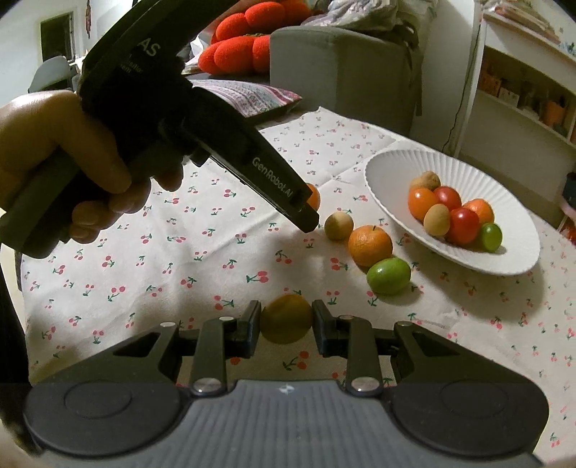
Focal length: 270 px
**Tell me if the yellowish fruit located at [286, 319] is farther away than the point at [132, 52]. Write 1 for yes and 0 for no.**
1

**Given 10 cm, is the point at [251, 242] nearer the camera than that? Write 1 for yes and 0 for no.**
0

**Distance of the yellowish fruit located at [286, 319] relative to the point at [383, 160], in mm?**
~229 mm

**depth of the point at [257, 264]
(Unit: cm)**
~22.0 cm

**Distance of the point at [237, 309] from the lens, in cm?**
~18.6 cm

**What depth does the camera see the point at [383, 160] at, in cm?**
~28.1 cm

